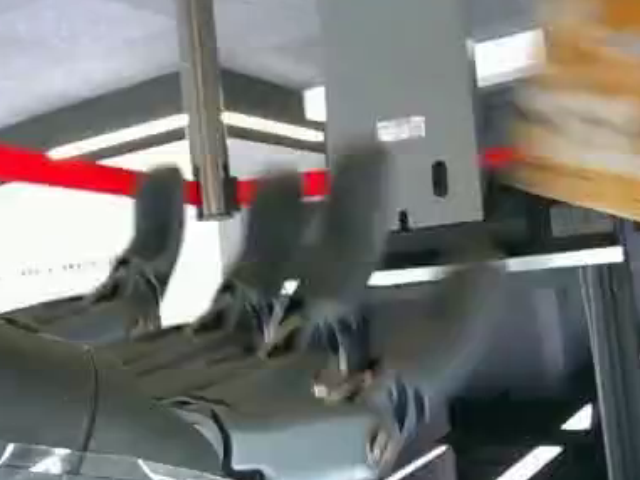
| the spot at pixel 375,108 z-depth | 0.97m |
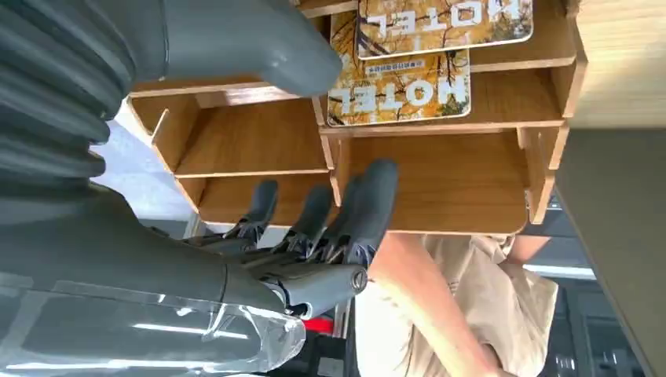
| the spot at pixel 205,198 z-depth | 0.23m |
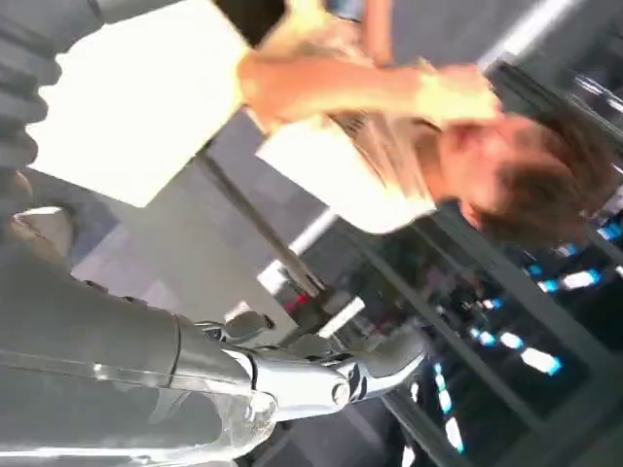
| the spot at pixel 520,104 z-depth | 3.49m |
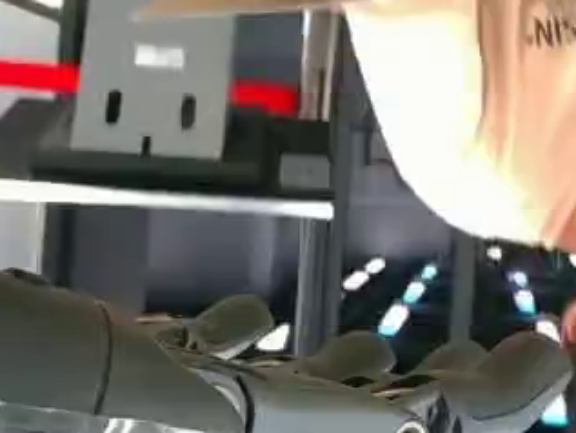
| the spot at pixel 513,322 z-depth | 3.68m |
